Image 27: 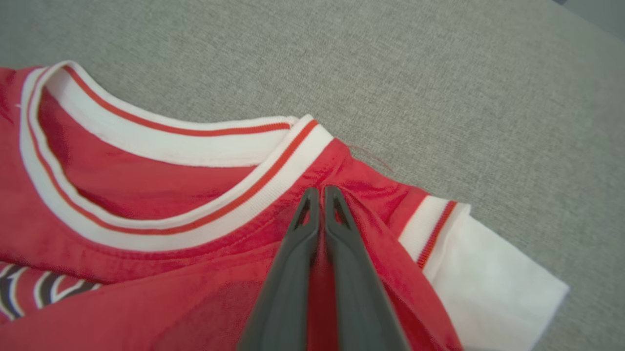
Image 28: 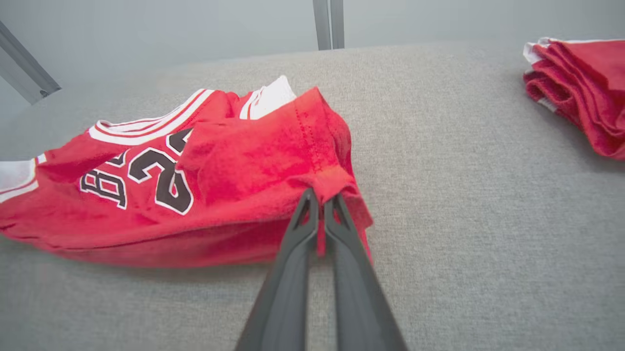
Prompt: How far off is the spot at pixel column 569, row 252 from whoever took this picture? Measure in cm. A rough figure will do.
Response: 16 cm

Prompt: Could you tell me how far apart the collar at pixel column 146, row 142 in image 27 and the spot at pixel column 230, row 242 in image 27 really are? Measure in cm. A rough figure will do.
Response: 7 cm

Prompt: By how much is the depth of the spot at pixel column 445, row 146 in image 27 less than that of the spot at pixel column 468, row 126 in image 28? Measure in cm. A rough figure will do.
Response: 11 cm

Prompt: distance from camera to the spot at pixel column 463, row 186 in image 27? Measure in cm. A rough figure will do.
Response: 12 cm

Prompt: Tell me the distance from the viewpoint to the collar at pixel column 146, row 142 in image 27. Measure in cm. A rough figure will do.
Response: 12 cm

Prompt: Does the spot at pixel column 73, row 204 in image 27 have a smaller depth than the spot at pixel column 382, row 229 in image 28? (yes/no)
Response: yes

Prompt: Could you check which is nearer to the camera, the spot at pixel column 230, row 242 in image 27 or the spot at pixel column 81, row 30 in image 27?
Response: the spot at pixel column 230, row 242 in image 27

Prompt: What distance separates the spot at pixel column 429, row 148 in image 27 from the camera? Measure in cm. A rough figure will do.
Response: 12 cm

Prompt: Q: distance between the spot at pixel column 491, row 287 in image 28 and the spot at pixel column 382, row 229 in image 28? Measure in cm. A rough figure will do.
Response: 8 cm

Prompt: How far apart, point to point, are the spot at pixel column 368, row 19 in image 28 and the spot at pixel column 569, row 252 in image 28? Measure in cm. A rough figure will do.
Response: 66 cm

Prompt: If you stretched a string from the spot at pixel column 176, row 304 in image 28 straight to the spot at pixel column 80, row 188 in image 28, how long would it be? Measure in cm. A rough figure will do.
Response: 16 cm

